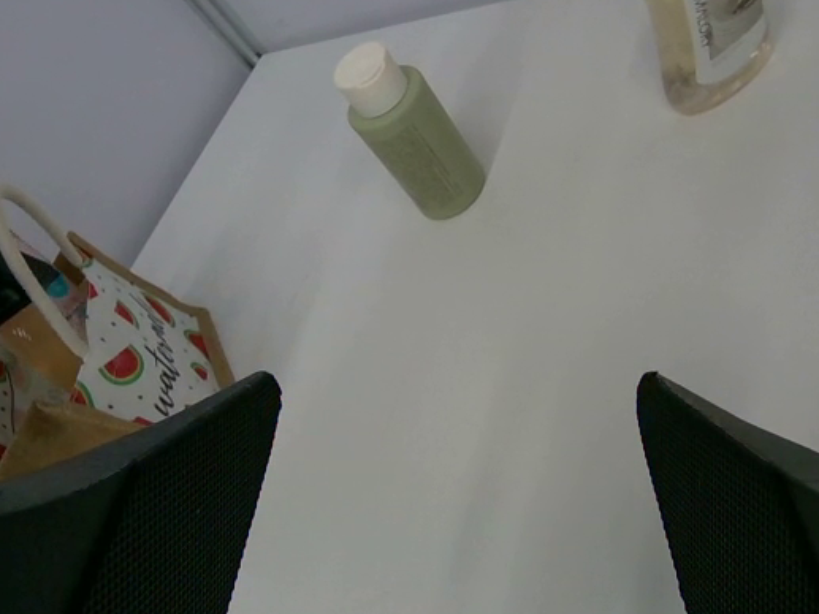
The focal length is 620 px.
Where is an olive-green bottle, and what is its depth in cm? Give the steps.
Pixel: (398, 114)
Opposite edges: (348, 54), (471, 203)
Size in pixels = sqrt((471 - 348)^2 + (203 - 54)^2) = 193 px
Real size: about 16.0 cm
Depth = focal length * real size / size in pixels = 620 * 16.0 / 193 = 51.4 cm
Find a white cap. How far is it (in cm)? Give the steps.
Pixel: (369, 78)
Opposite edges: (350, 53), (392, 109)
Size in pixels = sqrt((392 - 350)^2 + (109 - 53)^2) = 70 px
Real size: about 5.3 cm
Depth = focal length * real size / size in pixels = 620 * 5.3 / 70 = 46.9 cm
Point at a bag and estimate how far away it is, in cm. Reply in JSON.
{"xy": [102, 341], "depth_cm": 44.7}
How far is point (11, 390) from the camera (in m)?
0.483
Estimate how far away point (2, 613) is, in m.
0.063
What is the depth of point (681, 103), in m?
0.488
